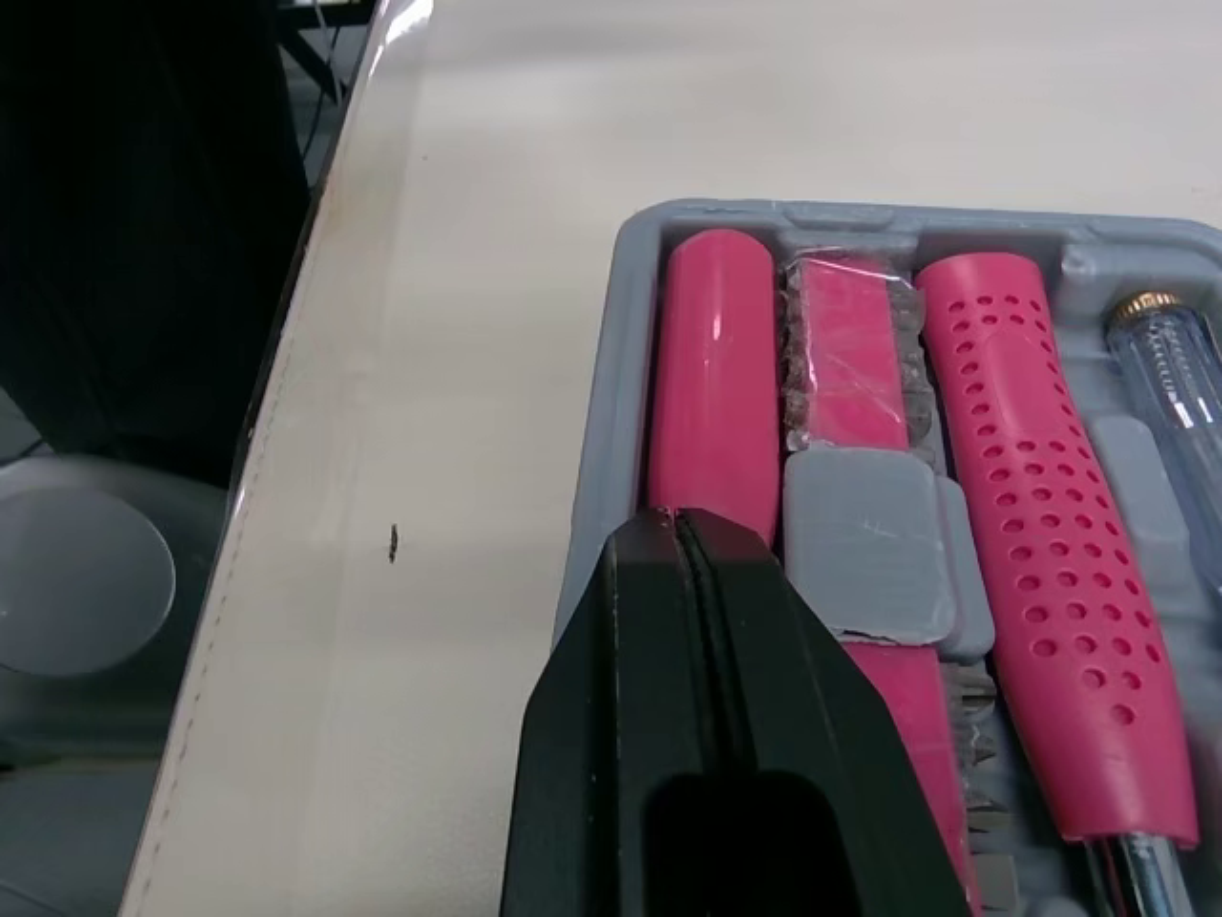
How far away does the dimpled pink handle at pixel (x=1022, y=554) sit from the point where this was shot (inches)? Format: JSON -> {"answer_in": 4.2}
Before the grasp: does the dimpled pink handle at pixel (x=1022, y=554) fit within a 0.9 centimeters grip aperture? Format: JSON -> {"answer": false}
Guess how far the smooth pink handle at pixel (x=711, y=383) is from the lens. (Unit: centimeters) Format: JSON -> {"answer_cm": 12.0}
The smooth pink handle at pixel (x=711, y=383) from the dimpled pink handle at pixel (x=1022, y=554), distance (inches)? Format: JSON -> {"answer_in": 2.0}
